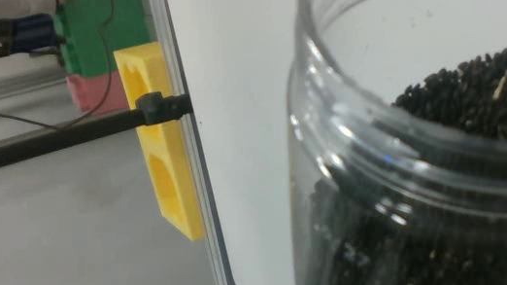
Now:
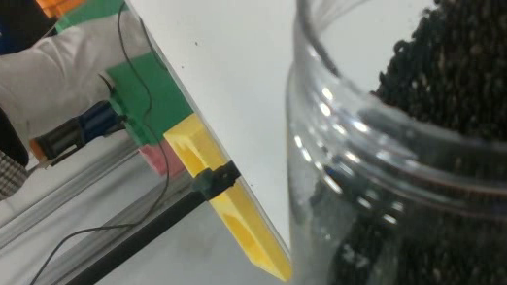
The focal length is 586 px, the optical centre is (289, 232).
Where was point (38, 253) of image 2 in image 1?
out of view
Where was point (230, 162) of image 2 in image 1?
[184, 95]
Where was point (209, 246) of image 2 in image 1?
[114, 194]
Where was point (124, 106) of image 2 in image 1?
[67, 27]
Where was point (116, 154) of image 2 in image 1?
[38, 77]
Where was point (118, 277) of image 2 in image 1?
[3, 196]
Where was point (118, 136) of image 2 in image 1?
[44, 60]
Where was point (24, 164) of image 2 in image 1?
out of view
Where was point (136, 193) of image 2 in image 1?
[48, 121]
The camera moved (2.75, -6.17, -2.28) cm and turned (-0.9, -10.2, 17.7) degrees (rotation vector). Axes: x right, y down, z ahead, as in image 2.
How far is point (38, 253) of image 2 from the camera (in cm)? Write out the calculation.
Match in image 1: out of view, so can't triangulate
Depth by eye: about 252.4 cm
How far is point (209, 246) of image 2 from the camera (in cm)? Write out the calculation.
Match in image 1: (114, 194)
Lens distortion: small
Without the rotation = (114, 194) rotated by (0.9, 10.2, -17.7) degrees = (217, 224)
Shift in y = 224 - 246 = -22 px
Pixels from centre = 224 - 232 = -8 px
Depth = (focal length * move down - pixels from centre * move ahead) / shift = (586 * (-6.17) - (-8) * (-2.28)) / (-22) = (-3615.62 - 18.24) / (-22) = -3633.86 / (-22) = 165.2 cm
